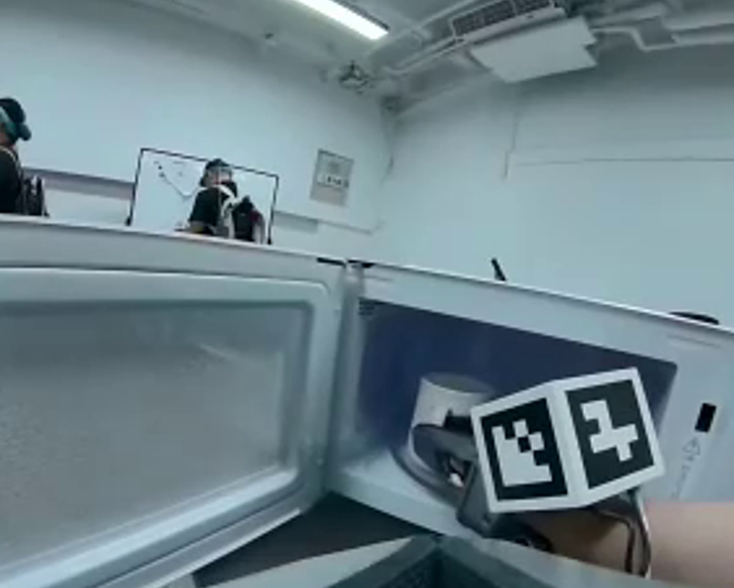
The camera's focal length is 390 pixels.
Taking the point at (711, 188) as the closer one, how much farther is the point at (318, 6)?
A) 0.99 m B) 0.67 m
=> B
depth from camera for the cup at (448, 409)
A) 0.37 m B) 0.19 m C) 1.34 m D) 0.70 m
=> A
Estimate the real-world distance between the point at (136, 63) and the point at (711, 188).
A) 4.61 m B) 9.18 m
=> A
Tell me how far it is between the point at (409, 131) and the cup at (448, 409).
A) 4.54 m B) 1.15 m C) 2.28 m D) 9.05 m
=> A
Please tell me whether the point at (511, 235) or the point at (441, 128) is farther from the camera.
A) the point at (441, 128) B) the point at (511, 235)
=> A
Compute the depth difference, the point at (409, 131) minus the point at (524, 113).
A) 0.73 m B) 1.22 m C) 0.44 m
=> B
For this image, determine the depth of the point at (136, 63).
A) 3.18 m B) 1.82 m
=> A
